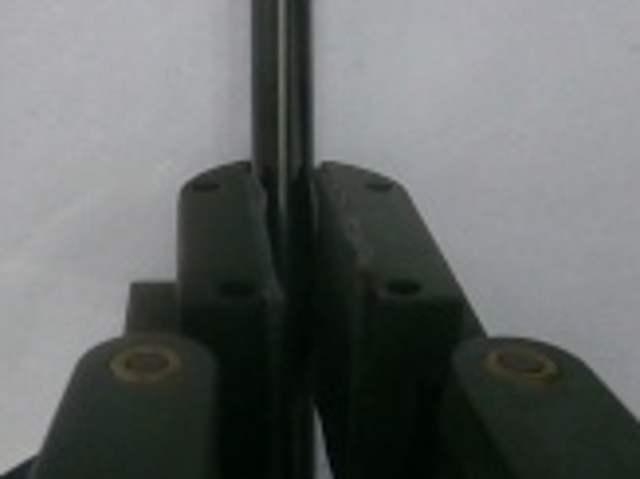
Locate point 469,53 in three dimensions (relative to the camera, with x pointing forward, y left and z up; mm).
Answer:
(115, -19, 24)

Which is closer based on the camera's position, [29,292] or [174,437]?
[174,437]

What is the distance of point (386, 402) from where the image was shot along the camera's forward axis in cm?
8.3

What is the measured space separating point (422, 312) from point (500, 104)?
4.5 centimetres

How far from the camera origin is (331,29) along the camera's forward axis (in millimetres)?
113

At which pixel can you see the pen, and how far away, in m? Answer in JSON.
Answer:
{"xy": [280, 25], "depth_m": 0.109}

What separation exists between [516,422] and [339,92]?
53mm

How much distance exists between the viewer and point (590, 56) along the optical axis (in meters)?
0.12

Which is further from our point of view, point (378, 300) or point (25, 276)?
point (25, 276)

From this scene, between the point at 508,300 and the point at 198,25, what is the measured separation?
53mm

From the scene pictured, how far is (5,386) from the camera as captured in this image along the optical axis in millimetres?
102

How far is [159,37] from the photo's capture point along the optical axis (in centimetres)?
10.9

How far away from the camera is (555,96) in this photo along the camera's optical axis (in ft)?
0.38

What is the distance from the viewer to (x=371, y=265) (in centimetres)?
8.4

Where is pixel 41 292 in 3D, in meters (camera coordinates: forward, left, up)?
(0.104, 0.035, -0.007)

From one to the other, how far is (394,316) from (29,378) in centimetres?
5.0

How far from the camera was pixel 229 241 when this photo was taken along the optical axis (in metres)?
0.09
